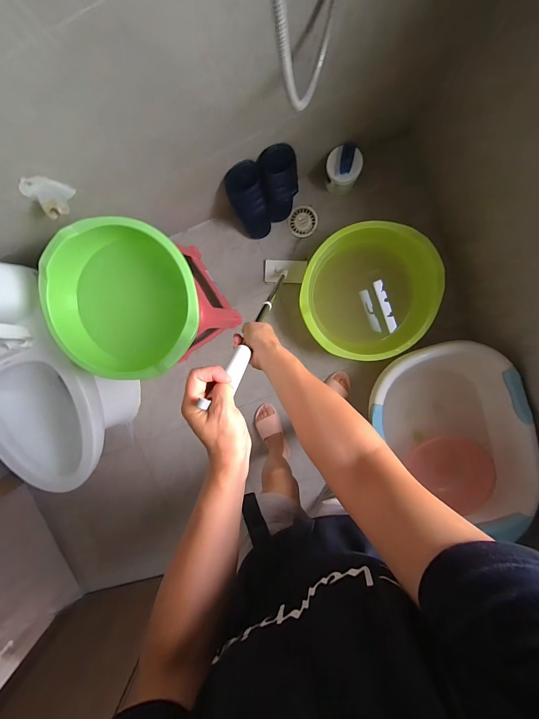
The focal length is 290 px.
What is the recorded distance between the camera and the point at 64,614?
1347 millimetres

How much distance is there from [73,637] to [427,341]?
197.4 centimetres

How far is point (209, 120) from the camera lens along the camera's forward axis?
65.4cm

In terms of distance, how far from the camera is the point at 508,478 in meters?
1.10

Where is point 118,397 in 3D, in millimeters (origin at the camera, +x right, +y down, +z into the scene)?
(-642, 160, 1249)

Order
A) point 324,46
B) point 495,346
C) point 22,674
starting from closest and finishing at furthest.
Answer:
point 324,46 < point 495,346 < point 22,674

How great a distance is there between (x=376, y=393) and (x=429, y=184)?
0.79 metres

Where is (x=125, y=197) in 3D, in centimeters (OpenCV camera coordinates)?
(-40.2, -45.3, 82.2)

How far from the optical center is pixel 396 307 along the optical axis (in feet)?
6.53

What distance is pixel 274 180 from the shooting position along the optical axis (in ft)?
3.01

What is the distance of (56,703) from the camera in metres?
1.04

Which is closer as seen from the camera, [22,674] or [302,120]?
[302,120]

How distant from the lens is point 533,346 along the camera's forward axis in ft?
2.84

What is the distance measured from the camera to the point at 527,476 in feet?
3.46

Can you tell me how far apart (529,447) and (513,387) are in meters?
0.23

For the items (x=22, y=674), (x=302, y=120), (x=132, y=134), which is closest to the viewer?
(x=132, y=134)

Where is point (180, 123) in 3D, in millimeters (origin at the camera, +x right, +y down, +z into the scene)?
(-198, -524, 653)

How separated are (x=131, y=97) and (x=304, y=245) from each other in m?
0.74

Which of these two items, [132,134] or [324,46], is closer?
[324,46]

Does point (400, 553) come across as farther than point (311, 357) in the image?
No

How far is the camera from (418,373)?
1.13m

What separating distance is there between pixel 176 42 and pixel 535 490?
5.165 ft

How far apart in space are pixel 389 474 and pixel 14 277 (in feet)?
3.25
